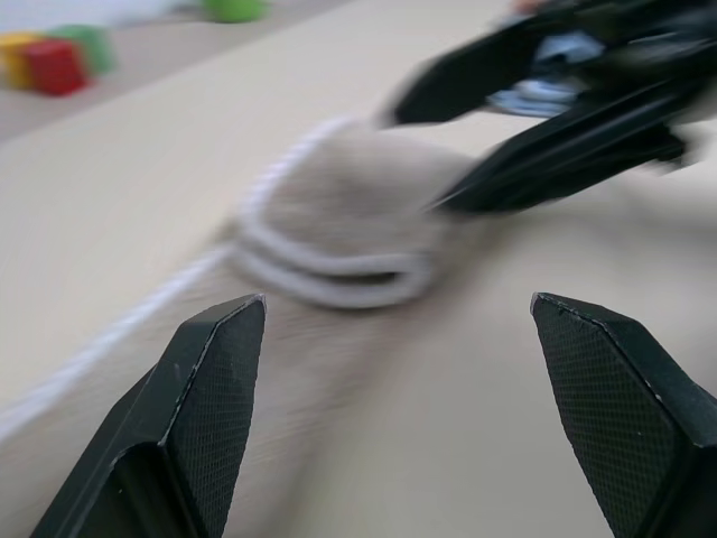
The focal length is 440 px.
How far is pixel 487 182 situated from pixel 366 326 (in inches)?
3.01

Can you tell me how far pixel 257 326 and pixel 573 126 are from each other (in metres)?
0.122

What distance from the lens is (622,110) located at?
14.4cm

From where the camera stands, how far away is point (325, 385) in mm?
168

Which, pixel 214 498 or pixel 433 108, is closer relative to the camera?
pixel 214 498

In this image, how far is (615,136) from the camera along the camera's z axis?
14.4cm

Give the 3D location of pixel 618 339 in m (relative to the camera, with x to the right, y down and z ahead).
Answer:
(0.042, 0.011, 0.071)

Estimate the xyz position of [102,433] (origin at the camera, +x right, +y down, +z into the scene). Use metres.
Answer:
(-0.034, 0.022, 0.059)

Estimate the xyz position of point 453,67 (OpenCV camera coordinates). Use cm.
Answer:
(4.2, -9.0, 19.5)

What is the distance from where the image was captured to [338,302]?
0.198 meters

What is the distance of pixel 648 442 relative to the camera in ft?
0.207

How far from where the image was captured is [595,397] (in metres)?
0.077

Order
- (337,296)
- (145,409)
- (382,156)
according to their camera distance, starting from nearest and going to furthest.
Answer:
1. (145,409)
2. (337,296)
3. (382,156)

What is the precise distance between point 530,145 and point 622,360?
4.00 inches

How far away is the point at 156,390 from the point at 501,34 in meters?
0.198

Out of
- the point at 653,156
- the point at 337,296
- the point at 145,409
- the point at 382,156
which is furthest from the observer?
the point at 382,156

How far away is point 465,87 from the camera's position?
0.199m

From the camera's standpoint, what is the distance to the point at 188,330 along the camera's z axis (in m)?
0.075

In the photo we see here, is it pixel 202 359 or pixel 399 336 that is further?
pixel 399 336

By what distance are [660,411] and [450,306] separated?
0.446 ft

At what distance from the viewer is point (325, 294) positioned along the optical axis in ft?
0.663

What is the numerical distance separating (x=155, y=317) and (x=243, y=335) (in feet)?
0.423
